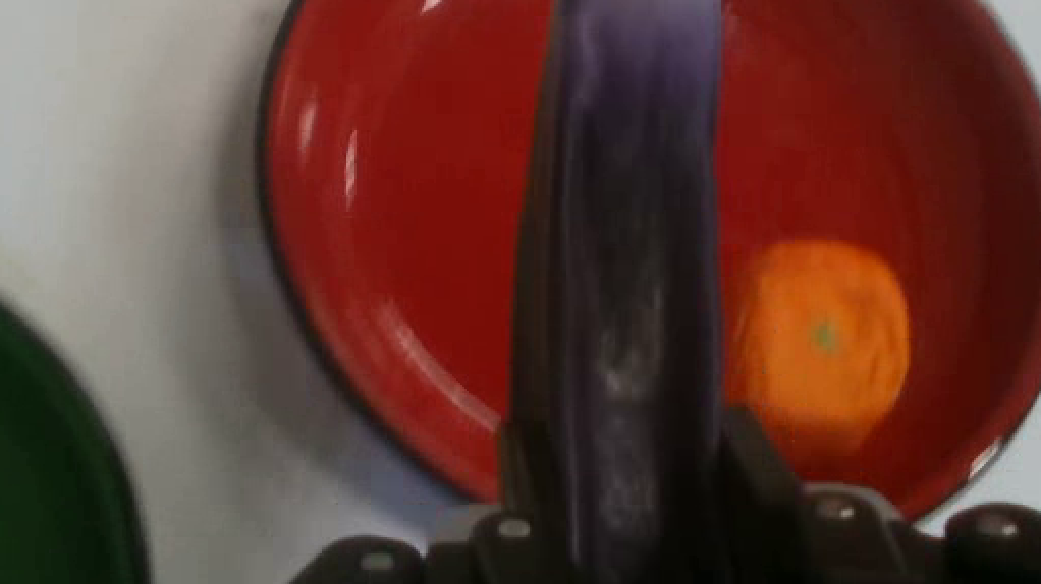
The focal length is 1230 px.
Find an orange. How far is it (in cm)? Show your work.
Location: (817, 328)
Opposite edges: (817, 241), (817, 454)
Size in the image = 454 - 241 = 213 px
True size ~ 5.9 cm
Depth = focal length * true size / size in the image = 1230 * 5.9 / 213 = 34.1 cm
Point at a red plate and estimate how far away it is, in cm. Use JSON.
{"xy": [885, 129], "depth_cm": 41.3}
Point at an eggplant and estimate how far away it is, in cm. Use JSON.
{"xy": [614, 418], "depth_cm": 16.8}
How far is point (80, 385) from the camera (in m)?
0.325
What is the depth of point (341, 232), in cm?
36.8
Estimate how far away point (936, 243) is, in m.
0.400
